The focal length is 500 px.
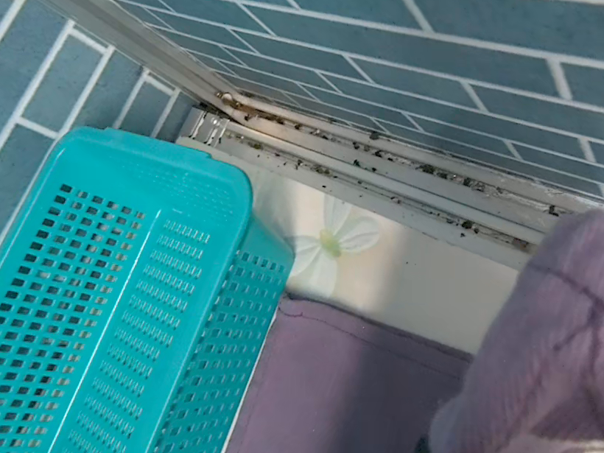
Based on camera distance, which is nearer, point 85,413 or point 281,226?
point 281,226

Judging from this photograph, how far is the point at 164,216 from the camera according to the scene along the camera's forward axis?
580 mm

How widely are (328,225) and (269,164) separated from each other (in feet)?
0.399

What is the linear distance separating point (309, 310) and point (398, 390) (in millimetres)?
101

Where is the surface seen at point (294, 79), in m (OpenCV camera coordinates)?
(-0.005, -0.126, 0.459)

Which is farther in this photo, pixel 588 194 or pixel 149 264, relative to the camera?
pixel 149 264

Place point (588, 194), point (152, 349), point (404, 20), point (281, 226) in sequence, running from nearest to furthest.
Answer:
point (404, 20) < point (588, 194) < point (281, 226) < point (152, 349)

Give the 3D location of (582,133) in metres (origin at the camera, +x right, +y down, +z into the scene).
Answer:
(0.157, -0.048, 0.249)

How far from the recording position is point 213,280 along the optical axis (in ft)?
1.233

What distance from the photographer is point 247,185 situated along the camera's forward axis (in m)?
0.380

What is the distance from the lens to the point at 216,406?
1.412 ft

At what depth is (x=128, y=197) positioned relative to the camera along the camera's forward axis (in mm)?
569

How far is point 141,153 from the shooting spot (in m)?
0.464

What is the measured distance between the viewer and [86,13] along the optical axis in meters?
0.512

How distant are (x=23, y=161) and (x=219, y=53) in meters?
0.206

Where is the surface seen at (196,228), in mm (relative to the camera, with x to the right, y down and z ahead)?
(-98, -1, 547)

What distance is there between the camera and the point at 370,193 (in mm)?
460

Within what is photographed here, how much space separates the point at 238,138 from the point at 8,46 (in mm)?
208

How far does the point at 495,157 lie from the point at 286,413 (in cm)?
25.6

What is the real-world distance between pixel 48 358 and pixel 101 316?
0.051 meters

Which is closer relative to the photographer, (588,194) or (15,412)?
(588,194)

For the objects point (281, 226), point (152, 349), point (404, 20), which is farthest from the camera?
point (152, 349)

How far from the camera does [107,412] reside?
0.552 metres
